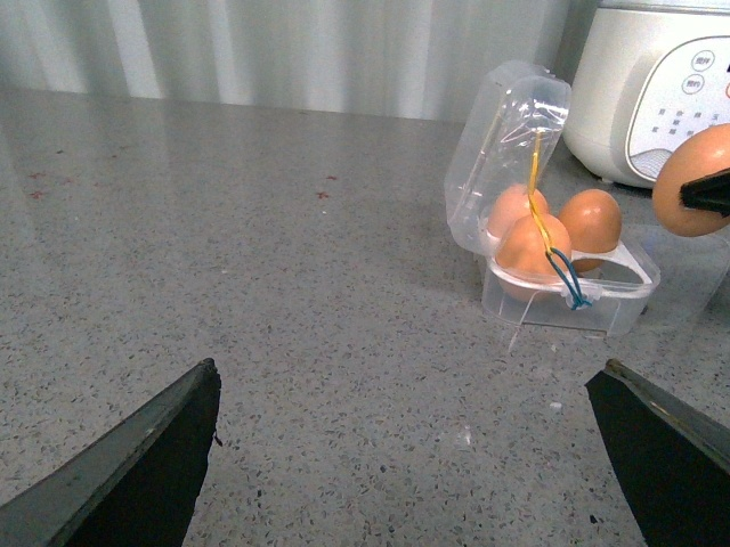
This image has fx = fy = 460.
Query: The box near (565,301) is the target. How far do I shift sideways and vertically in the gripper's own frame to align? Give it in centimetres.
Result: right by 10.7 cm; down by 7.2 cm
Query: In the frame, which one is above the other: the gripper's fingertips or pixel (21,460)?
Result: the gripper's fingertips
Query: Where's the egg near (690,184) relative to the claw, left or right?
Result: right
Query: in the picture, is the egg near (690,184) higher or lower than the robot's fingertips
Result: higher
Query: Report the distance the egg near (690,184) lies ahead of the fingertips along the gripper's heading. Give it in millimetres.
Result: roughly 150 mm
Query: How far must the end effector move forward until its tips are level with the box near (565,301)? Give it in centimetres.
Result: roughly 14.3 cm
